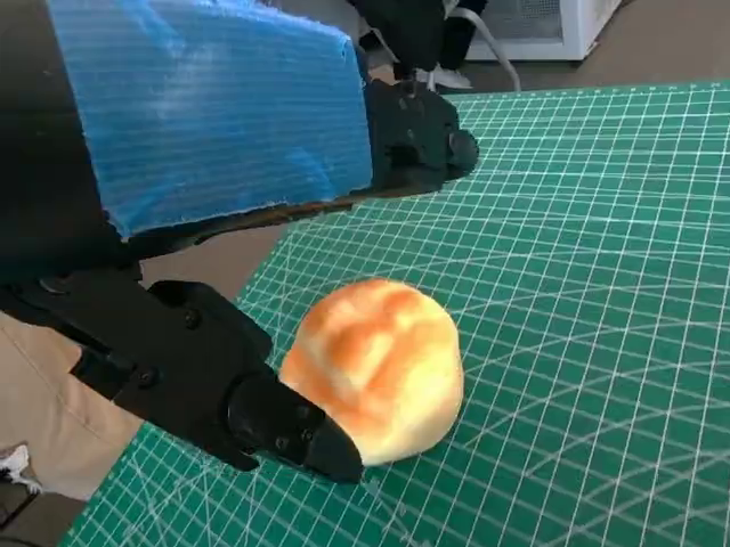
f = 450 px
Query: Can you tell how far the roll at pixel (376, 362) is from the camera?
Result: 16.6 centimetres
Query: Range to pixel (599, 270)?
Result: 20.4 centimetres
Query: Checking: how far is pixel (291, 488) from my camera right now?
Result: 19.5 centimetres
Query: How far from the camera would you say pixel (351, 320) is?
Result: 17.9 centimetres
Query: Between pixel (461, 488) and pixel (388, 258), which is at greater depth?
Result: pixel (388, 258)
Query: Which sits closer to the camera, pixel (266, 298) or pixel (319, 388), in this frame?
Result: pixel (319, 388)
